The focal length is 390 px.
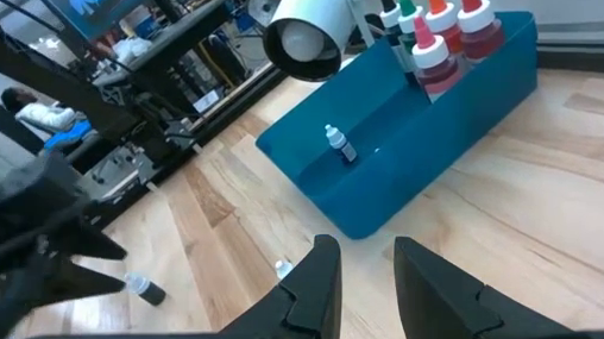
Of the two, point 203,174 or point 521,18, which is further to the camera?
point 203,174

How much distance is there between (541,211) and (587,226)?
31mm

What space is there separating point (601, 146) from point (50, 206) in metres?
0.445

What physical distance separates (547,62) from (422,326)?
0.377 meters

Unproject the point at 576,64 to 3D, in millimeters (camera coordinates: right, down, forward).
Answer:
(249, -95, 334)

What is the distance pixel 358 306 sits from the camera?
28.3 cm

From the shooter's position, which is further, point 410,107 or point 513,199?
point 410,107

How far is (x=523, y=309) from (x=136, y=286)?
43.7cm

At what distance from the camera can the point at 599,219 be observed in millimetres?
228

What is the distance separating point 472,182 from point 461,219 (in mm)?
39

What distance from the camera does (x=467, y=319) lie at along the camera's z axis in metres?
0.059

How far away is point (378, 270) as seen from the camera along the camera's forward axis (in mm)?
298

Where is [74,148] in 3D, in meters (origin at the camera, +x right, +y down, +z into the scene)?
(-0.641, -0.059, 1.139)

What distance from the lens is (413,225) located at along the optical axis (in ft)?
1.025

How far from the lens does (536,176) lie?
0.278m

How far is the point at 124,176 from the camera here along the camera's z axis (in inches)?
34.92

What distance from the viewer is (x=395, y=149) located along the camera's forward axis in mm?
304

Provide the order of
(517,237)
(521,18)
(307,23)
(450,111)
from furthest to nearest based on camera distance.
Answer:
(307,23) → (521,18) → (450,111) → (517,237)

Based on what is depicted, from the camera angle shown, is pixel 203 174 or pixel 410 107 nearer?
pixel 410 107

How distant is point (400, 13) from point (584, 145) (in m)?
0.231

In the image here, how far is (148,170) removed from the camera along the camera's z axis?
2.457ft

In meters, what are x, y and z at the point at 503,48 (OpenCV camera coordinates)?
(0.166, -0.100, 0.308)

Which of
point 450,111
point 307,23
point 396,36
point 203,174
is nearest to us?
point 450,111
